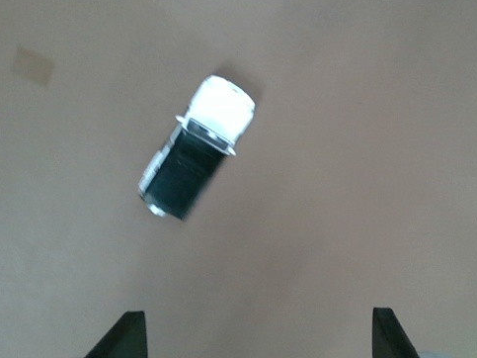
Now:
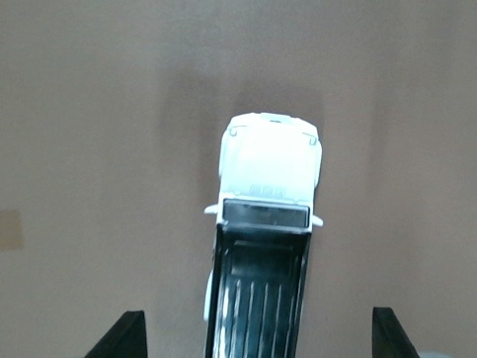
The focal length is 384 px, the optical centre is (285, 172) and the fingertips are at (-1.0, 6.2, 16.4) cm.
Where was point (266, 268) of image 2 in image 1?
[197, 162]
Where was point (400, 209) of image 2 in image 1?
[279, 168]
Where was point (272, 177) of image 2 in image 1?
[219, 118]
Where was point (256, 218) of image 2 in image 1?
[202, 134]
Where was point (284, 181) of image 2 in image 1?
[225, 123]
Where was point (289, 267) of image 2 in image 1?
[208, 167]
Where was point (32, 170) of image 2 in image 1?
[76, 43]
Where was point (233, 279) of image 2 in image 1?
[176, 159]
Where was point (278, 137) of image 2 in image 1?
[232, 100]
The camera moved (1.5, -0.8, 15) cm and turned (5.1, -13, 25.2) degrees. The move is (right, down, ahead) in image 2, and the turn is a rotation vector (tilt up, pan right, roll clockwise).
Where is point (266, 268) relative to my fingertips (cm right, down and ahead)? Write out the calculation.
Match in image 1: (197, 162)
Lens distortion: small
Corrected for the turn = (197, 162) rotated by (-5.1, 13, -25.2) degrees = (294, 214)
Parallax in y = 214 − 268 = -54 px
Pixels from centre = 214 − 172 = 42 px
Depth = (focal length × move down − pixels from centre × move ahead) / parallax = (384 × (-0.8) − 42 × 15) / (-54) = (-307.2 − 630) / (-54) = -937.2 / (-54) = 17.4 cm
Right of the camera = (x − centre x) × depth / focal length = (266 − 285) × 17.4 / 384 = -0.9 cm
Down from the camera = (y − centre y) × depth / focal length = (268 − 172) × 17.4 / 384 = 4.3 cm
Offset = (right, down, depth) − fingertips = (-0.9, 4.3, 17.4) − (-1.0, 6.2, 16.4) = (0.1, -1.9, 1.0) cm
Between the fingers? maybe
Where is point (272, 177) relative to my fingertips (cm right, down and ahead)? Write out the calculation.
Match in image 1: (219, 118)
Lens distortion: small
Corrected for the turn = (219, 118) rotated by (-5.1, 13, -25.2) degrees = (295, 166)
Parallax in x = 295 − 272 = 23 px
Pixels from centre = 295 − 285 = 10 px
Depth = (focal length × move right − pixels from centre × move ahead) / parallax = (384 × 1.5 − 10 × 15) / 23 = (576 − 150) / 23 = 426 / 23 = 18.5 cm
Right of the camera = (x − centre x) × depth / focal length = (272 − 285) × 18.5 / 384 = -0.6 cm
Down from the camera = (y − centre y) × depth / focal length = (177 − 172) × 18.5 / 384 = 0.2 cm
Offset = (right, down, depth) − fingertips = (-0.6, 0.2, 18.5) − (-1.0, 6.2, 16.4) = (0.4, -6.0, 2.1) cm
Between the fingers? no
